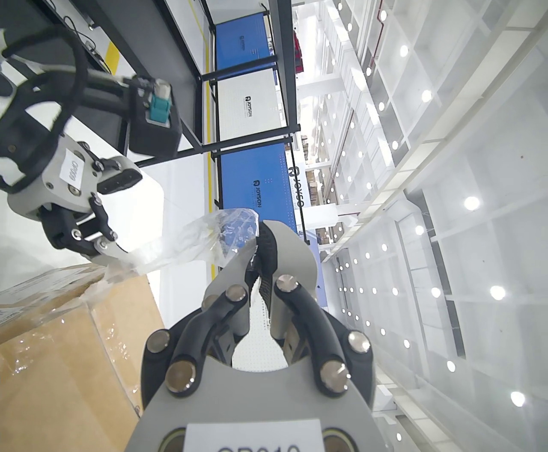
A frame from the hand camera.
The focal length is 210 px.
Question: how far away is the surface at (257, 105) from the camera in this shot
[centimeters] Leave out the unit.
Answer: 298

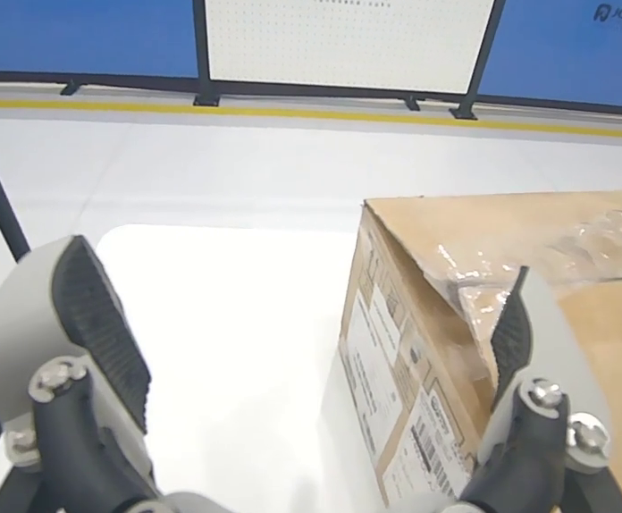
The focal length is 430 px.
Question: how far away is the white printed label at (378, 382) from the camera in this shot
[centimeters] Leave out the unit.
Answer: 30

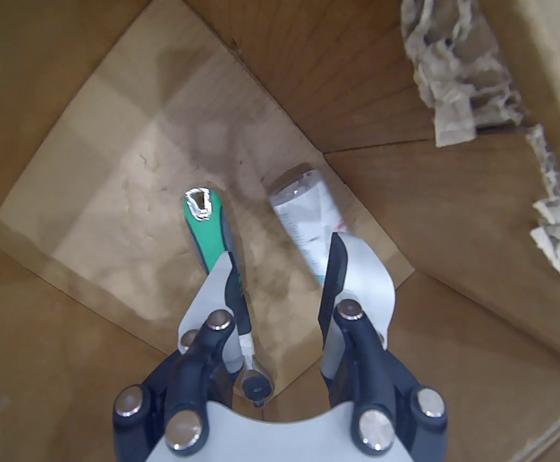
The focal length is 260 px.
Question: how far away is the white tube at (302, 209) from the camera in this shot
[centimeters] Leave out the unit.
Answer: 18

